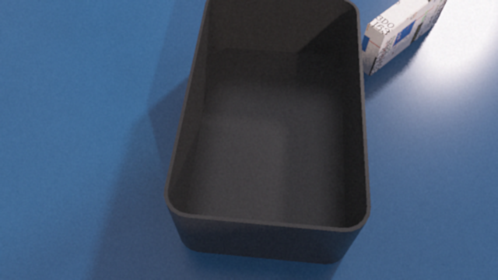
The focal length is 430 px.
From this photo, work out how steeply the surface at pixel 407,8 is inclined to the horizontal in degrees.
0

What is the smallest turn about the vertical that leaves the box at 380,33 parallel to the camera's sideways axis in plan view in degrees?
42

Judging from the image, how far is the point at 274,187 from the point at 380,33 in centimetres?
11.8

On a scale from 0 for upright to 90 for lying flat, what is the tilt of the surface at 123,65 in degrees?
90

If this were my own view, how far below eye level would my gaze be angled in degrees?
58

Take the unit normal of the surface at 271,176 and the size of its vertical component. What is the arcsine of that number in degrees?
90

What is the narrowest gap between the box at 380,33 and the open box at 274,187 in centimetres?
0.8

